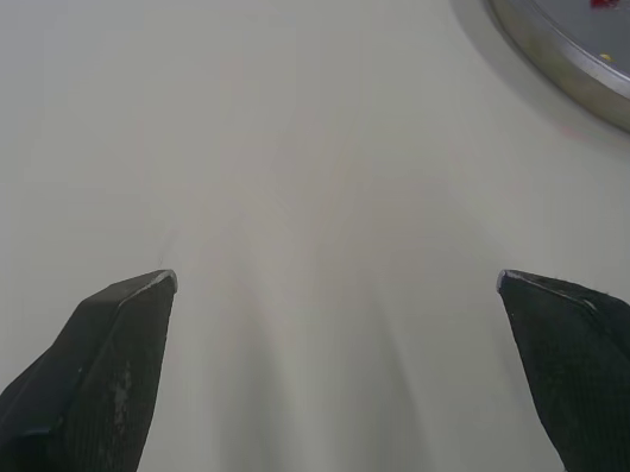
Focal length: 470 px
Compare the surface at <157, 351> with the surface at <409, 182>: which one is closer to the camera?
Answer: It's the surface at <157, 351>.
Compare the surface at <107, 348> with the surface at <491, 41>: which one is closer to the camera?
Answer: It's the surface at <107, 348>.
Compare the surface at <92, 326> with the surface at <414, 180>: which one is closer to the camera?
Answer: It's the surface at <92, 326>.
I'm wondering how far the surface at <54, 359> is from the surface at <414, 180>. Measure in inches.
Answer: Best guess: 5.3 inches.
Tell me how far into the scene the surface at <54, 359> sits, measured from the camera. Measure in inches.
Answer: 2.4 inches, roughly.
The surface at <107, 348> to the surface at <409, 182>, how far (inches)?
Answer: Looks like 5.1 inches.
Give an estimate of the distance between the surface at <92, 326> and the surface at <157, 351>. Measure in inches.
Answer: It's about 0.9 inches.
